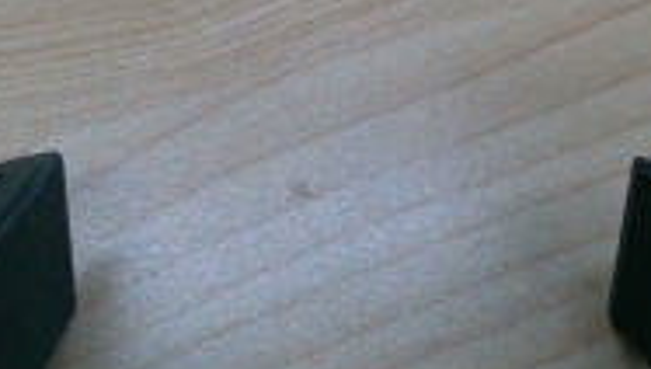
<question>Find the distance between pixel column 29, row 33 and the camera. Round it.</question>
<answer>0.12 m.</answer>
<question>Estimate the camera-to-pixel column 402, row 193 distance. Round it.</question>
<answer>0.11 m.</answer>
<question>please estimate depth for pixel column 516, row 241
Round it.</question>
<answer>0.11 m.</answer>
